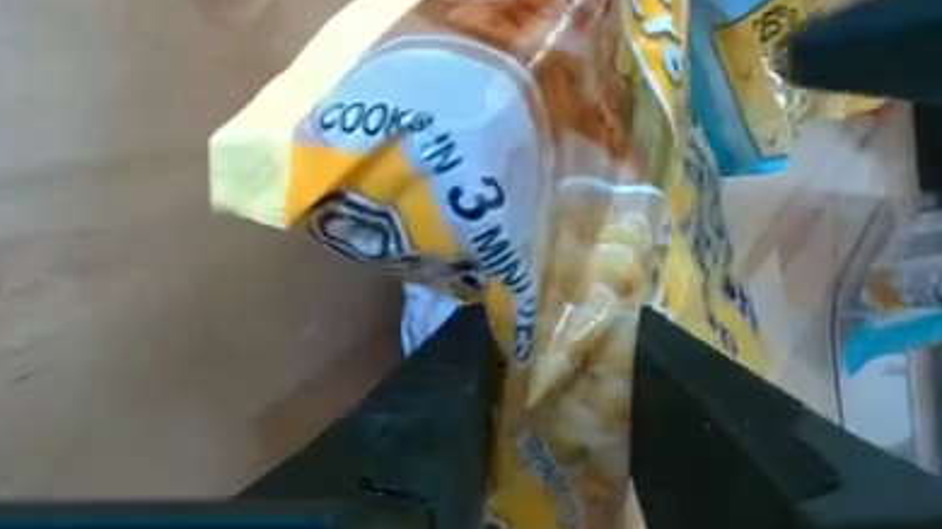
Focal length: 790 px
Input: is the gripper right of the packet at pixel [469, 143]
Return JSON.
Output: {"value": true}
